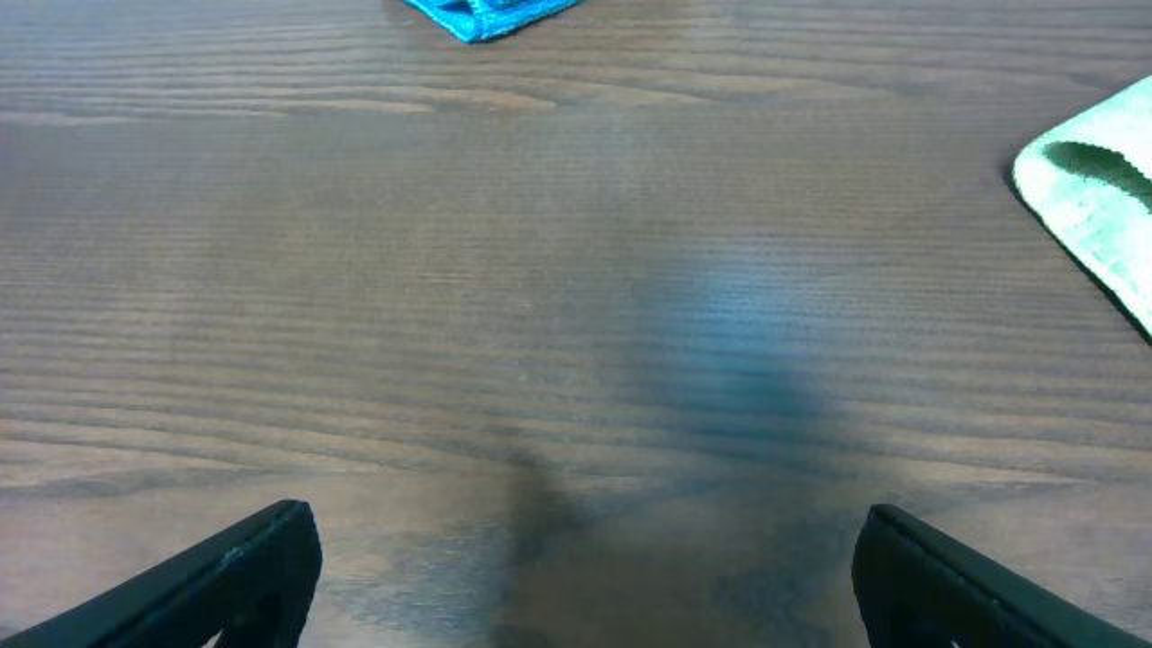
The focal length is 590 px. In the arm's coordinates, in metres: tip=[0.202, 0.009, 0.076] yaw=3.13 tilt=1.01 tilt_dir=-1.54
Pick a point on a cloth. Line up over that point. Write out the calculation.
Cloth: at (1082, 170)
Going straight down, the gripper lands at: (596, 600)
Error right in the picture ~ 0.188 m
Error up in the picture ~ 0.147 m
Picture right, in the arm's axes = (cos(yaw), sin(yaw)) = (cos(3.13), sin(3.13)) = (-1.000, 0.012)
Picture up, in the arm's axes = (-sin(yaw), cos(yaw)) = (-0.012, -1.000)
Move = error right * picture right + error up * picture up = 0.188 * (-1.000, 0.012) + 0.147 * (-0.012, -1.000) = (-0.190, -0.145) m
Target = tip + move = (0.202, 0.009) + (-0.190, -0.145) = (0.012, -0.136) m
Length of the move = sqrt((-0.190)**2 + (-0.145)**2) = 0.239 m
Lined up already (within 0.02 m)? 0.239 >= 0.02, so no
